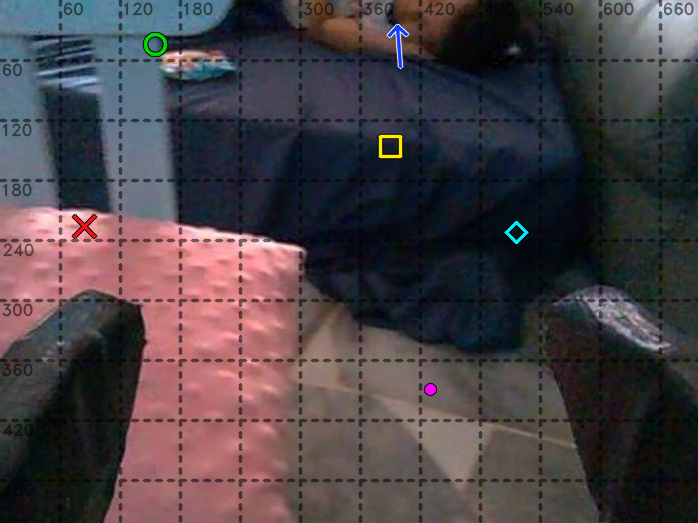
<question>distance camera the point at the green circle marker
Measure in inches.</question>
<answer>Approximately 16.8 inches</answer>
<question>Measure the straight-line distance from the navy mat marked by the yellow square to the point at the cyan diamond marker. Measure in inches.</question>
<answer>Approximately 8.6 inches</answer>
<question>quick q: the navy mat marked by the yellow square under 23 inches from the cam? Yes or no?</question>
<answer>No</answer>
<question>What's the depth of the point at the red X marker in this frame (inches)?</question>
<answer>Approximately 15.8 inches</answer>
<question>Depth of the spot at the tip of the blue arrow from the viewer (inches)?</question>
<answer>Approximately 41.9 inches</answer>
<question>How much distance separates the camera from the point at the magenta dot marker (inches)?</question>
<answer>Approximately 31.9 inches</answer>
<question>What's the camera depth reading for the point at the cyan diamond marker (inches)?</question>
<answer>Approximately 34.6 inches</answer>
